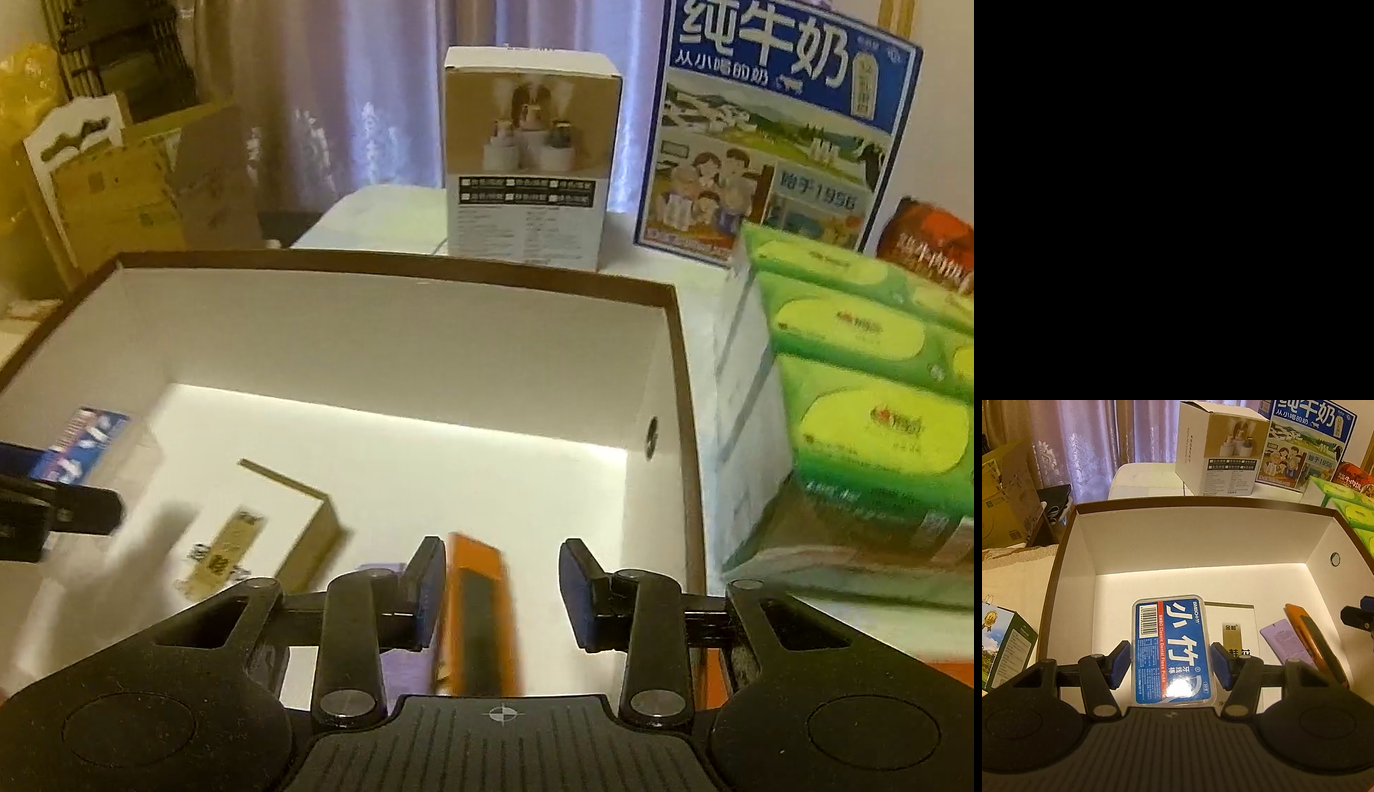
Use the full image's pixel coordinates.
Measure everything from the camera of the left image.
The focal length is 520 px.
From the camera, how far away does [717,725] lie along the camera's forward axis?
4.8cm

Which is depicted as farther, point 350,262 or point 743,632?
point 350,262

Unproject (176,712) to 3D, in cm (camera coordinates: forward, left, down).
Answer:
(4.7, 3.8, 3.7)

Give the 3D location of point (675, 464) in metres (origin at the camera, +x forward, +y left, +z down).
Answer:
(0.183, -0.068, 0.025)

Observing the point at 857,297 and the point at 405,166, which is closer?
the point at 857,297

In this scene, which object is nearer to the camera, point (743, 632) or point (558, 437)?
point (743, 632)

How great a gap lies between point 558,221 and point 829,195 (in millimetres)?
251

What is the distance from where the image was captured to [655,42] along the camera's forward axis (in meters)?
1.020

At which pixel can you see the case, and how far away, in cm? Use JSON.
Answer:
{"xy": [86, 437], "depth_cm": 18.9}

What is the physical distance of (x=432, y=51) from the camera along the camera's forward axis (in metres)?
1.189

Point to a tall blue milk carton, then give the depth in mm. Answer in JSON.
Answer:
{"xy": [780, 118], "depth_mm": 357}

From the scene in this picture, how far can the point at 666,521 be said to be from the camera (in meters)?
0.180

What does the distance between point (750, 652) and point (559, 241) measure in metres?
0.412

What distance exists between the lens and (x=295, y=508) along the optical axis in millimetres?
241

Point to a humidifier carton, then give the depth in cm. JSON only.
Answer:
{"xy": [533, 161], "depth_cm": 38.6}

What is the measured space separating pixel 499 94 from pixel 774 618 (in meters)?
0.379

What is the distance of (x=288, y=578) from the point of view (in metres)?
0.228

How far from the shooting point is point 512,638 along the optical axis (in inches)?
8.51

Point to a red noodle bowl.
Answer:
[964, 253]

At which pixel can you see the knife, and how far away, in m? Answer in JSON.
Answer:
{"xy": [476, 606], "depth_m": 0.225}

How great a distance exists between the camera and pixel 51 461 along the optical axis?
177 mm

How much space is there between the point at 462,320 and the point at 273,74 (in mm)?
1528
